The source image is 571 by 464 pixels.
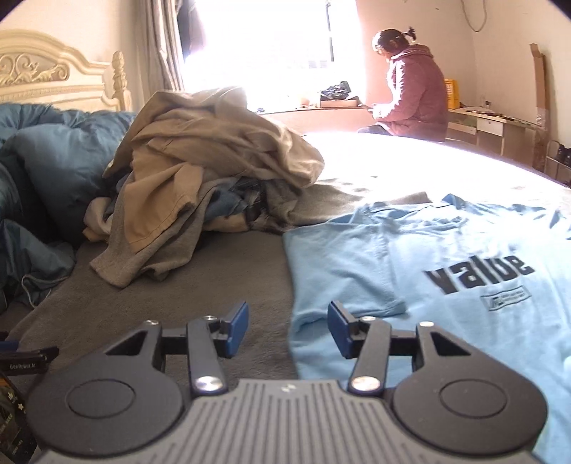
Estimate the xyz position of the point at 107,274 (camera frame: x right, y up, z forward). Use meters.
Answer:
(-0.289, -0.047, 0.358)

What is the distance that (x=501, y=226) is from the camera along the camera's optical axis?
361 millimetres

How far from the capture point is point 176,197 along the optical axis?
14.62 inches

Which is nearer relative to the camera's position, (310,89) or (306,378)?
(306,378)

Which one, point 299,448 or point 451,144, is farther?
point 451,144

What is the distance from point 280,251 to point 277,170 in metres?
0.164

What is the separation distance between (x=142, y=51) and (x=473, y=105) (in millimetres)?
2993

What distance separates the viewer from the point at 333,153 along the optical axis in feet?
2.924

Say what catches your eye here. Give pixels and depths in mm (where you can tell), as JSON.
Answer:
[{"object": "person", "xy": [414, 96], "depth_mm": 1089}, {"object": "blue duvet", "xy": [39, 185]}, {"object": "grey bed cover", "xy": [161, 307], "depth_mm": 289}, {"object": "light blue T-shirt", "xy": [410, 264], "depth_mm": 308}]

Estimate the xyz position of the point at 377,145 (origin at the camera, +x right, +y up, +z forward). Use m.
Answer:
(0.366, 0.403, 0.991)

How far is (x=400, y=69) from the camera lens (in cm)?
106.2

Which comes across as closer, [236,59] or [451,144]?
[451,144]

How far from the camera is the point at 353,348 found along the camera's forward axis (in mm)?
101

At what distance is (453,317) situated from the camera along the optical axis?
21.6cm

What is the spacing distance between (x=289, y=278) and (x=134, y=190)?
0.885ft

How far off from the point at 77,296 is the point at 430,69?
162.7 cm

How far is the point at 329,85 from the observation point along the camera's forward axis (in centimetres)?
249.4

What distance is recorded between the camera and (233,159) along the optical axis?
43.1 cm
